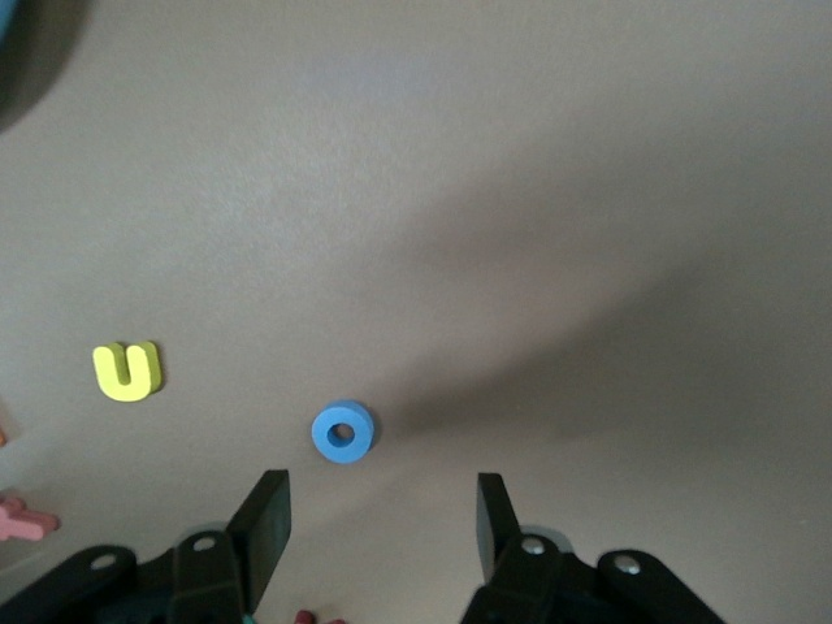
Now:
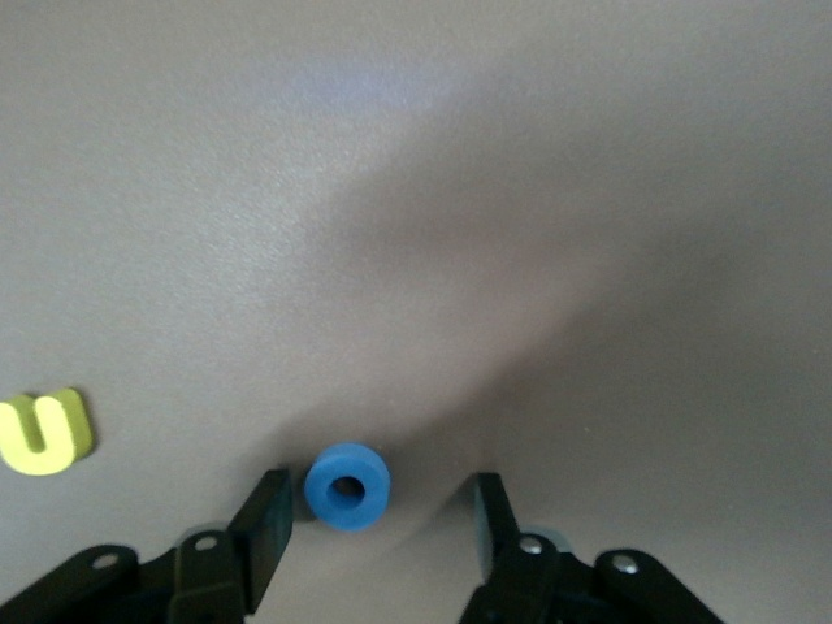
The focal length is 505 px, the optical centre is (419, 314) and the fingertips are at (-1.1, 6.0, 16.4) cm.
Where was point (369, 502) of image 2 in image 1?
[357, 442]
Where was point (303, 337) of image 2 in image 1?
[321, 321]
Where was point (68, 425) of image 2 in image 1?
[148, 368]
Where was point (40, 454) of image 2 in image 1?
[126, 386]
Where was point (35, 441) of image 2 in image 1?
[124, 376]
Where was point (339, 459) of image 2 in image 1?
[337, 410]
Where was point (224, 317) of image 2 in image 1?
[266, 301]
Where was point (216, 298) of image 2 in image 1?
[261, 287]
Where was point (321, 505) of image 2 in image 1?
[322, 442]
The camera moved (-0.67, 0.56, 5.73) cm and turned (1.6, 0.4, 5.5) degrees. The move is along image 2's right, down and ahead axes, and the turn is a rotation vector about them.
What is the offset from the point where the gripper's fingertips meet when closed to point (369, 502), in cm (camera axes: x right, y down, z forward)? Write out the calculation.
In image 1: (357, 442)
Lens distortion: small
With the camera's turn undone = (357, 442) rotated by (-1.6, -0.4, -5.5) degrees = (366, 463)
Disparity in y = 463 - 502 = -39 px
Pixels from centre = 463 - 314 = 149 px
Depth = (focal length * move down - pixels from centre * move ahead) / disparity = (505 * 0.56 - 149 * 5.73) / (-39) = (282.8 - 853.77) / (-39) = -570.97 / (-39) = 14.6 cm
Right of the camera = (x - centre x) * depth / focal length = (369 - 419) * 14.6 / 505 = -1.4 cm
Down from the camera = (y - centre y) * depth / focal length = (502 - 314) * 14.6 / 505 = 5.4 cm
Offset = (right, down, depth) - fingertips = (-1.4, 5.4, 14.6) - (-1.1, 6.0, 16.4) = (-0.3, -0.6, -1.8) cm
Would the fingertips close on that exact spot? yes
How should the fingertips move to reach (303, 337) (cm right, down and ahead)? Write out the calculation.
In image 1: (321, 321)
Lens distortion: small
With the camera's turn undone = (321, 321) rotated by (-1.6, -0.4, -5.5) degrees = (319, 345)
Disparity in x = 319 - 303 = 16 px
Pixels from centre = 319 - 419 = -100 px
Depth = (focal length * move right - pixels from centre * move ahead) / disparity = (505 * (-0.67) - (-100) * 5.73) / 16 = (-338.35 - (-573)) / 16 = 234.65 / 16 = 14.7 cm
Right of the camera = (x - centre x) * depth / focal length = (303 - 419) * 14.7 / 505 = -3.4 cm
Down from the camera = (y - centre y) * depth / focal length = (337 - 314) * 14.7 / 505 = 0.7 cm
Offset = (right, down, depth) - fingertips = (-3.4, 0.7, 14.7) - (-1.1, 6.0, 16.4) = (-2.3, -5.3, -1.7) cm
Would the fingertips close on that exact spot? no
